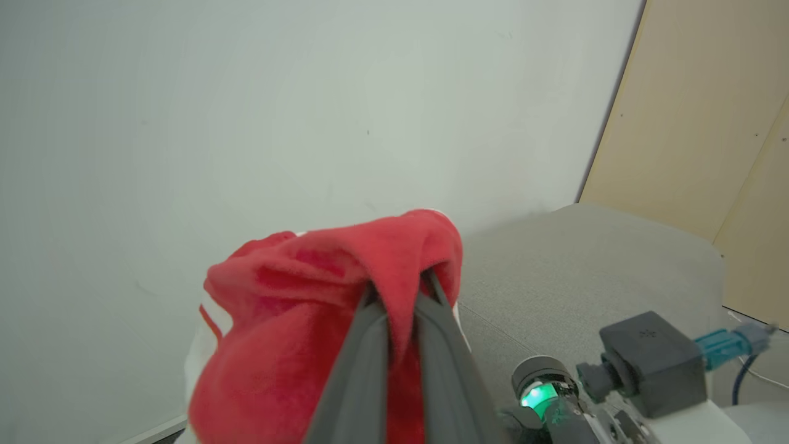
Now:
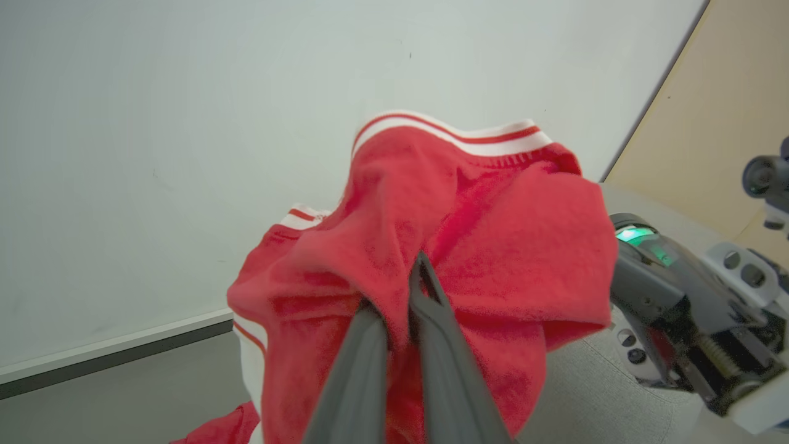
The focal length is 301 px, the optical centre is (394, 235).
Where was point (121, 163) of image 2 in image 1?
[104, 275]
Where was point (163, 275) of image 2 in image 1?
[155, 373]
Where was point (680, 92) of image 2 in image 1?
[629, 107]
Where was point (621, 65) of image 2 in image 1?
[568, 94]
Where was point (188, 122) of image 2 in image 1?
[165, 225]
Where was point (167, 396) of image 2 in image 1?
out of view
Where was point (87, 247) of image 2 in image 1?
[77, 360]
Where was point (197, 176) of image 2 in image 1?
[179, 273]
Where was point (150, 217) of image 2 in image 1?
[137, 319]
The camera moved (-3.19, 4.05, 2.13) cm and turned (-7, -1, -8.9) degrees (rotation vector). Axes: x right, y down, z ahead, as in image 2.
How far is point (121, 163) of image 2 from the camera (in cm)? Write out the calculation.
Match in image 1: (104, 275)
Lens distortion: too large to triangulate
Depth by eye ≈ 39.2 cm
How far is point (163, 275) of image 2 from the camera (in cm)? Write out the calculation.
Match in image 1: (155, 373)
Lens distortion: too large to triangulate
Depth by eye ≈ 50.7 cm
